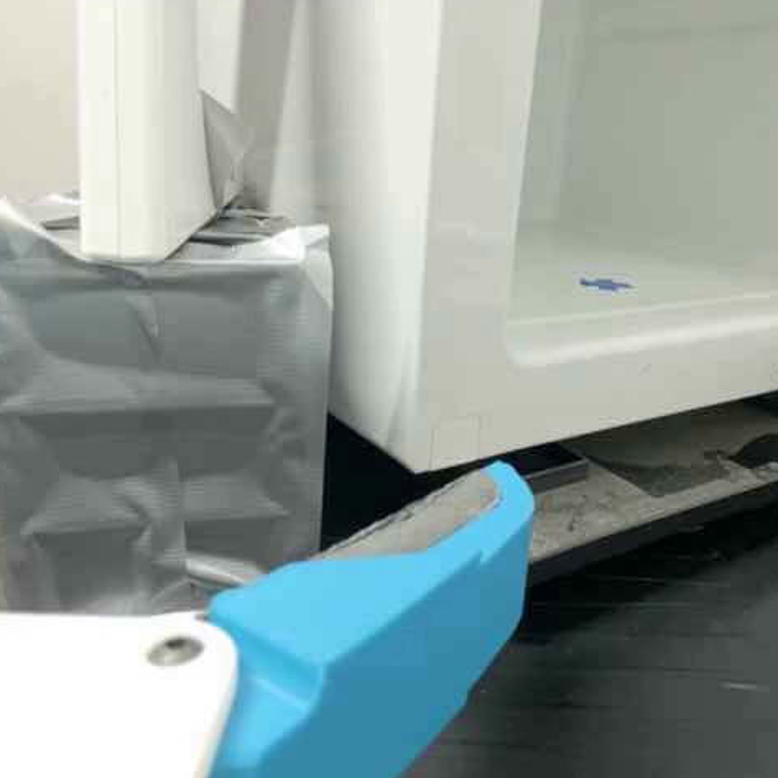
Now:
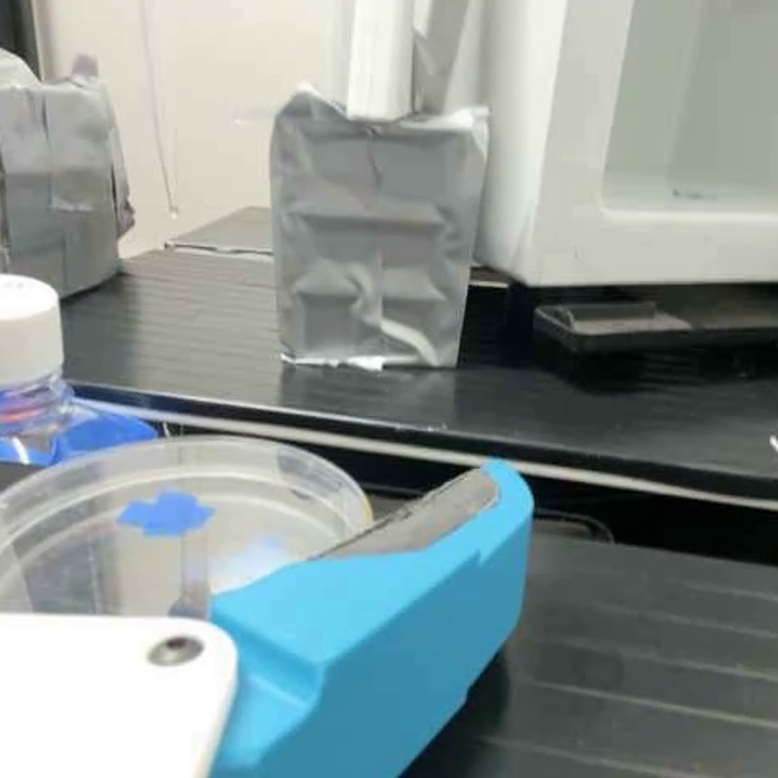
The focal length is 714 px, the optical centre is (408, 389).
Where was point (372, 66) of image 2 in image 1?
[116, 171]
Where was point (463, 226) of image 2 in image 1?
[305, 405]
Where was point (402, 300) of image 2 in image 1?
[218, 522]
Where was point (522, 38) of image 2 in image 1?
[370, 110]
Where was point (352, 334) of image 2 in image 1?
[139, 583]
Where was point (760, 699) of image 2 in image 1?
out of view
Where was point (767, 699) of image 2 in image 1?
out of view
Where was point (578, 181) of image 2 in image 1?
[474, 321]
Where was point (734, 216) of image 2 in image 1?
[675, 332]
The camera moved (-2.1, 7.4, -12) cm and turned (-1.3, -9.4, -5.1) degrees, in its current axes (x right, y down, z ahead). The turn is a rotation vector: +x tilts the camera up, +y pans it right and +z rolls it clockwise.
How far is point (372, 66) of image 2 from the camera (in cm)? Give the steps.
In image 1: (116, 171)
Lens distortion: small
Without the rotation = (116, 171) rotated by (1.3, 9.4, 5.1) degrees = (263, 145)
Disparity in x = 263 − 372 = -109 px
Pixels from centre = 263 − 408 = -145 px
Depth = (focal length × move right − pixels from centre × move ahead) ÷ disparity = (714 × (-2.1) − (-145) × (-12)) ÷ (-109) = (-1499.4 − 1740) ÷ (-109) = -3239.4 ÷ (-109) = 29.7 cm
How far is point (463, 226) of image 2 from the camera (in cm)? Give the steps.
In image 1: (305, 405)
Lens distortion: small
Without the rotation = (305, 405) rotated by (1.3, 9.4, 5.1) degrees = (422, 385)
Disparity in y = 385 − 226 = 159 px
Pixels from centre = 385 − 389 = -4 px
Depth = (focal length × move down − pixels from centre × move ahead) ÷ disparity = (714 × 7.4 − (-4) × (-12)) ÷ 159 = (5283.6 − 48) ÷ 159 = 5235.6 ÷ 159 = 32.9 cm
